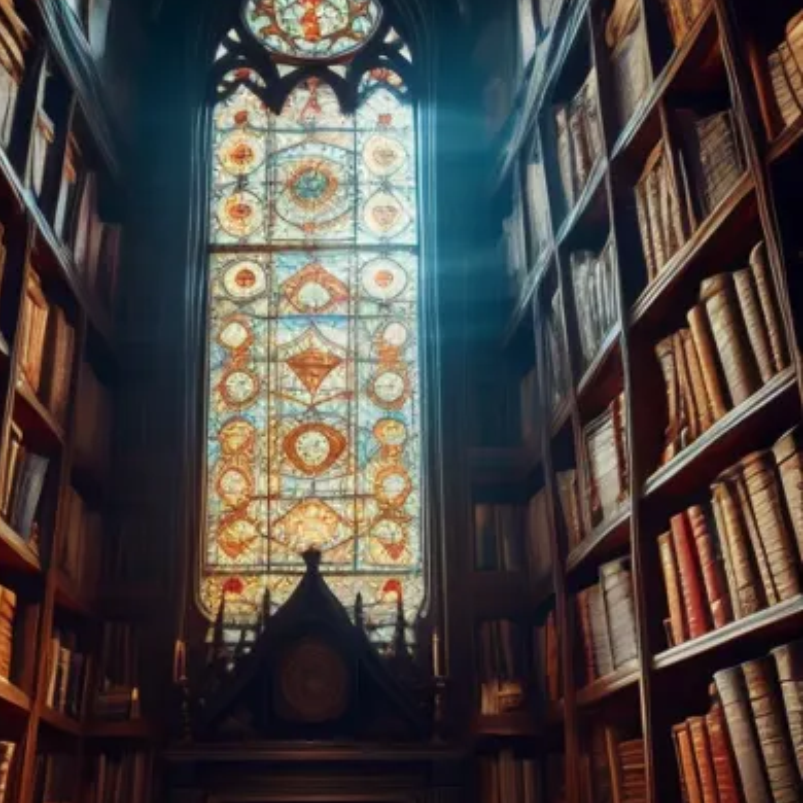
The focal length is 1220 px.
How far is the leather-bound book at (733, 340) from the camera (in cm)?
331.6
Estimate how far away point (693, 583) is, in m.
3.600
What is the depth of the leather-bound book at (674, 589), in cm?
373.8
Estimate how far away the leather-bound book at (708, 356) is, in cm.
346.3
